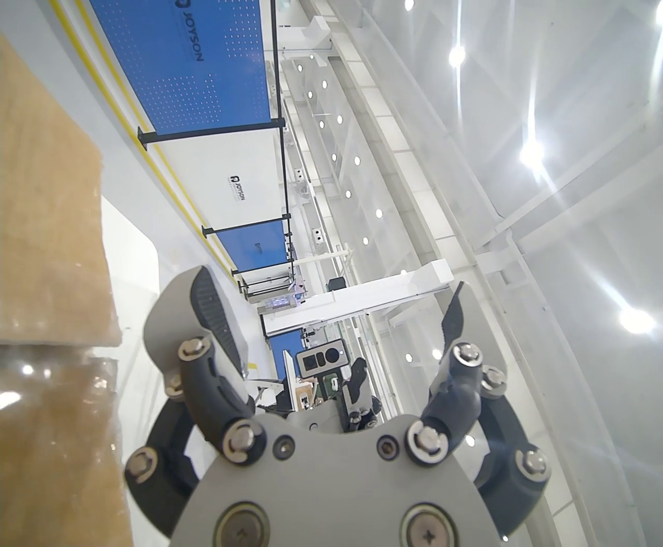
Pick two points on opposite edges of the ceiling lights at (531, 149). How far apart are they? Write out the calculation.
Actual size ≈ 67.1 cm
Edges: (529, 168), (533, 139)
Size in the image = √((533 − 529)² + (168 − 139)²) = 29 px
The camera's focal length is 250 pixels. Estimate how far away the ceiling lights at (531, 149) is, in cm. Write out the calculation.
Depth = focal length × actual size / size in the image = 250 × 67.1 / 29 = 578.4 cm
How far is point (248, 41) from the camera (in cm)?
152.0
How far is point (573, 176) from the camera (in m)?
4.94
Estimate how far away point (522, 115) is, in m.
5.72
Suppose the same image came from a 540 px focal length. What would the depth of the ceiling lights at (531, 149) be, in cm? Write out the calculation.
Depth = focal length × actual size / size in the image = 540 × 67.1 / 29 = 1249.4 cm
